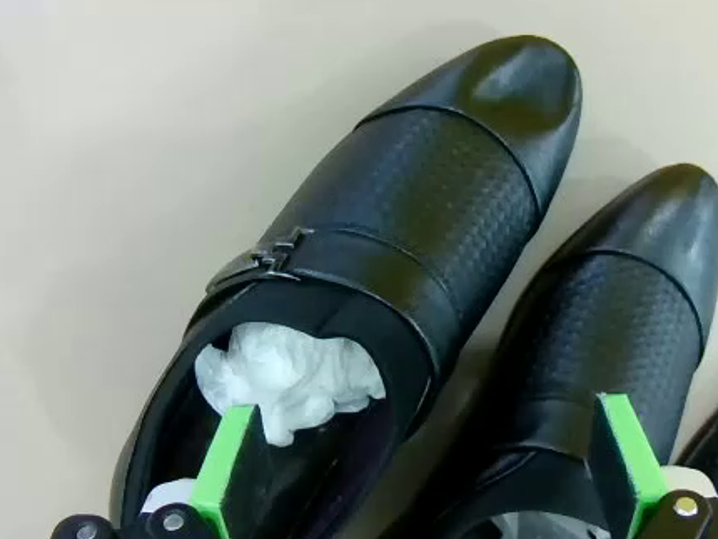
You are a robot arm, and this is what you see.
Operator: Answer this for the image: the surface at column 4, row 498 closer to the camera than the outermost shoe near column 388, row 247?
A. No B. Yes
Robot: A
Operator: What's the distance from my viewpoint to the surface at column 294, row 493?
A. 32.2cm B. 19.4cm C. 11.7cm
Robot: B
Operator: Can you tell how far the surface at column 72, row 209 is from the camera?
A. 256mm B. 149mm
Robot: A
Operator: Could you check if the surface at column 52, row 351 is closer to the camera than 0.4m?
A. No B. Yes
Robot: B
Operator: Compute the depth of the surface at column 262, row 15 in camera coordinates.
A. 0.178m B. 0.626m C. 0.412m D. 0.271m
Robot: D
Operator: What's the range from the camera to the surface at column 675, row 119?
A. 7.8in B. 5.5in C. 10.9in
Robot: C
